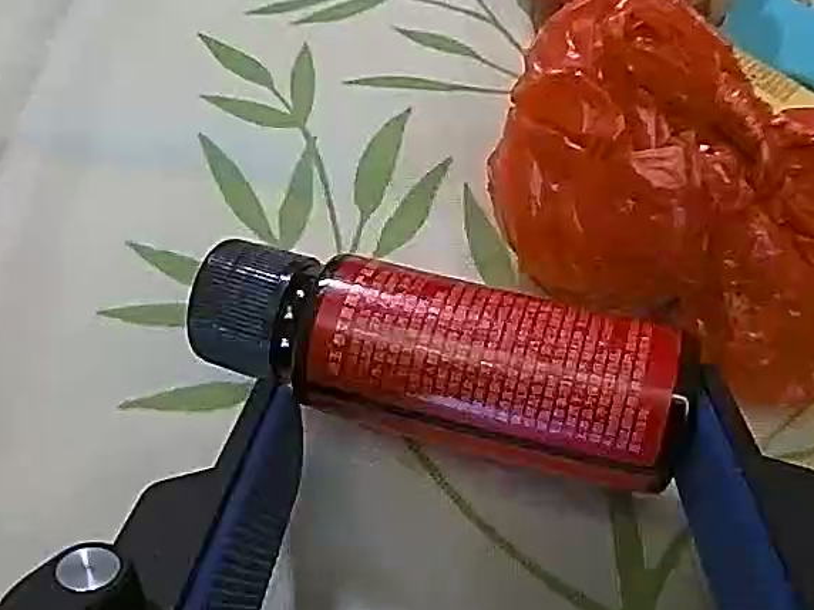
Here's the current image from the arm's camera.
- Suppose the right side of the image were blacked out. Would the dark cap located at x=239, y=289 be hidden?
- no
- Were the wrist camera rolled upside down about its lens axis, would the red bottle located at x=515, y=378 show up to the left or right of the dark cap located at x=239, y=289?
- left
